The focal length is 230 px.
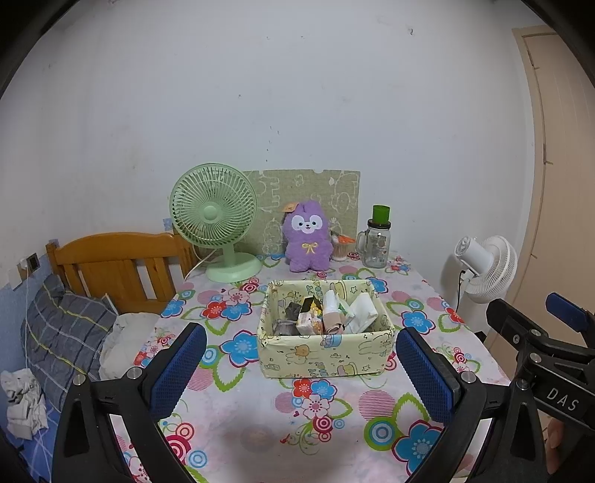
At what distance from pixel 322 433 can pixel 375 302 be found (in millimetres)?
229

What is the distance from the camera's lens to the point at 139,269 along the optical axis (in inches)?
29.68

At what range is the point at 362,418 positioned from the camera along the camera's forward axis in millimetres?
260

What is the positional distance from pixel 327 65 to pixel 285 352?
0.79 metres

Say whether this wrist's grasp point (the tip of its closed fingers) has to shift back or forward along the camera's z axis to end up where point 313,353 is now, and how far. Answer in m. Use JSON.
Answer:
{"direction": "forward", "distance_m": 0.165}

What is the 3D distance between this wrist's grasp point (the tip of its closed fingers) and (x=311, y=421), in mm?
231

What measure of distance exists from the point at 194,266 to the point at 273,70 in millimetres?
709

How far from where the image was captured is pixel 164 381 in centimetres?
6.4

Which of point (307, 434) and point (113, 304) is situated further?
point (113, 304)

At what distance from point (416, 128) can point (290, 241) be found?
59.9 cm

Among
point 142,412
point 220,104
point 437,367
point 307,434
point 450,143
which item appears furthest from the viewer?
point 450,143

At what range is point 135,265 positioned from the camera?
2.437 feet

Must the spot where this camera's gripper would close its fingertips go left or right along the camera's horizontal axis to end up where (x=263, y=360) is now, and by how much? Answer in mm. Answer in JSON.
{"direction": "left", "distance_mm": 53}

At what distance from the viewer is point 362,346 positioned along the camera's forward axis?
11.60 inches

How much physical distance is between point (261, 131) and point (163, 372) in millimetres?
706

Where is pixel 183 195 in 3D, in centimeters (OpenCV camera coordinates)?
(-27.0, -14.9, 46.8)

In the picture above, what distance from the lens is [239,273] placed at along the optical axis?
0.63m

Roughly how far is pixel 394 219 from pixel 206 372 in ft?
2.45

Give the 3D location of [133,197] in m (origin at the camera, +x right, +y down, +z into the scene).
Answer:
(-0.602, -0.226, 0.644)

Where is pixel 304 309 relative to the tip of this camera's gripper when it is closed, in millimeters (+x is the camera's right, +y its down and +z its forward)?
(7, 46, 233)

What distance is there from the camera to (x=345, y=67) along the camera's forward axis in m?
0.53

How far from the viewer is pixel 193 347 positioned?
9.2 cm

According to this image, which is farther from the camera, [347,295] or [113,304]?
[113,304]

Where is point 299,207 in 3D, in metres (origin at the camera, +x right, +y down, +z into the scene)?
(-0.002, -0.162, 0.696)

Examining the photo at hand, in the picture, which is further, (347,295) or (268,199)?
(268,199)

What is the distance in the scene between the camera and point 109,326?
636mm

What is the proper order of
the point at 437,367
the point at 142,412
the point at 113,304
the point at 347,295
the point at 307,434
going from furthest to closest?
the point at 113,304
the point at 347,295
the point at 307,434
the point at 437,367
the point at 142,412
